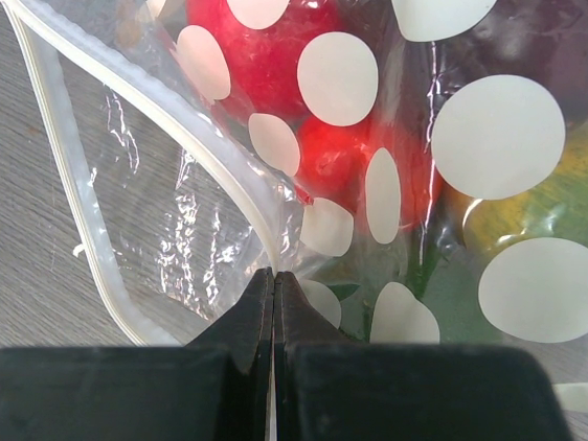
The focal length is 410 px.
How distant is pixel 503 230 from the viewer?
0.108 metres

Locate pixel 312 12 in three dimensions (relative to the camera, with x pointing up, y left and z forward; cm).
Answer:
(6.5, -0.6, 13.0)

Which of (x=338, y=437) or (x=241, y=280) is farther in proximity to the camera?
(x=241, y=280)

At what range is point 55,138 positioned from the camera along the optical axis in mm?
242

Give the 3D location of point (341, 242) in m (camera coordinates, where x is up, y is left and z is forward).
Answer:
(-0.008, -0.017, 0.152)

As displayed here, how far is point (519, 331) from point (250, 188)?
8.9 cm

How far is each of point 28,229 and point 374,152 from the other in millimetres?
219

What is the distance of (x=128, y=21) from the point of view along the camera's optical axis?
0.566 ft

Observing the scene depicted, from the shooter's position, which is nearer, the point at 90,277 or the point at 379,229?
the point at 379,229

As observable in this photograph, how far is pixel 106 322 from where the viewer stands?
0.226 metres

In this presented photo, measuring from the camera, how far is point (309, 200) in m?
0.157

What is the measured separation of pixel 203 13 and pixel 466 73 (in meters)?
0.096

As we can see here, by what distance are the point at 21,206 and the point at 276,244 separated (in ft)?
0.640

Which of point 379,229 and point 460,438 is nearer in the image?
point 460,438

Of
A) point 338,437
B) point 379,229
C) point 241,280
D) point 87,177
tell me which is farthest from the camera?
point 87,177

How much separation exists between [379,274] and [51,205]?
206 mm

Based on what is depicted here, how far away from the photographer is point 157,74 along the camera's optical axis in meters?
0.150

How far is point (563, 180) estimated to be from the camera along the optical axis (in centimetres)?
10.3

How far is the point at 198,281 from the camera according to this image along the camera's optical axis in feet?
0.724

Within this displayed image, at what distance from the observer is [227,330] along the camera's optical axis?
0.089 m

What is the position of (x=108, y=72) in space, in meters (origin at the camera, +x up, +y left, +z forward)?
(0.049, 0.062, 0.134)

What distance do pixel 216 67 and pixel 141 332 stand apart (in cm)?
14.4

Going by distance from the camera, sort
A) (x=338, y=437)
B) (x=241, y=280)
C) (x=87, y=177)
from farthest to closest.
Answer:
(x=87, y=177) > (x=241, y=280) > (x=338, y=437)
